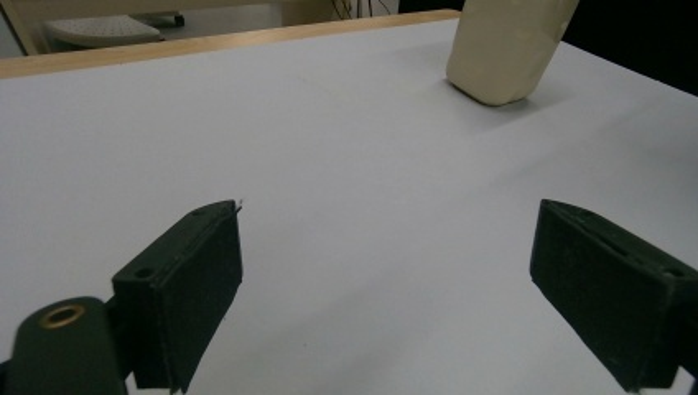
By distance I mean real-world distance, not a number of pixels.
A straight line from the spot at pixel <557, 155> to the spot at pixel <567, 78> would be 20.1 cm long.
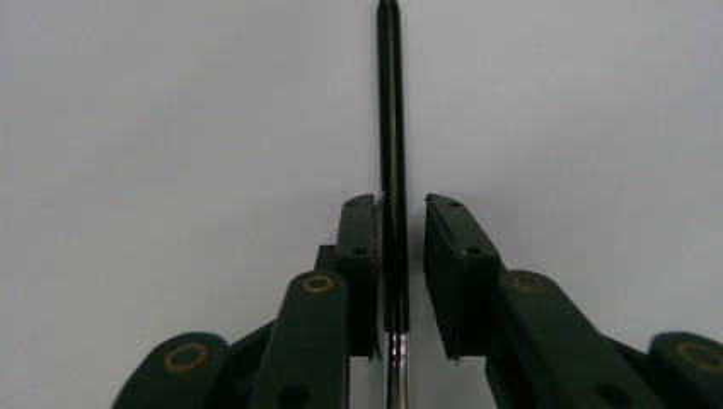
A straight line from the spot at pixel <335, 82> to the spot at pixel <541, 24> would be 6.8 cm long.
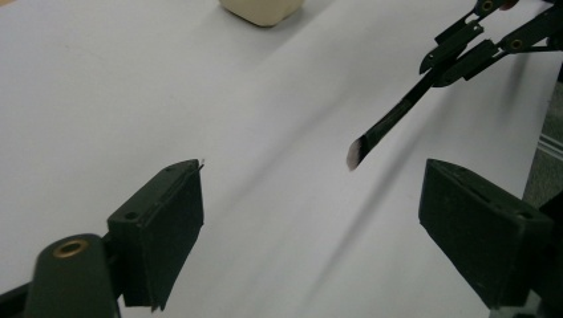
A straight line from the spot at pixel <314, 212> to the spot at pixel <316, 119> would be 8.5 cm long.
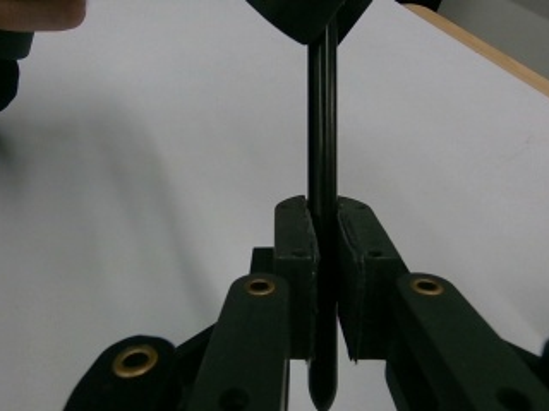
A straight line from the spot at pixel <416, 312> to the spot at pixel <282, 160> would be 21.4 cm long.
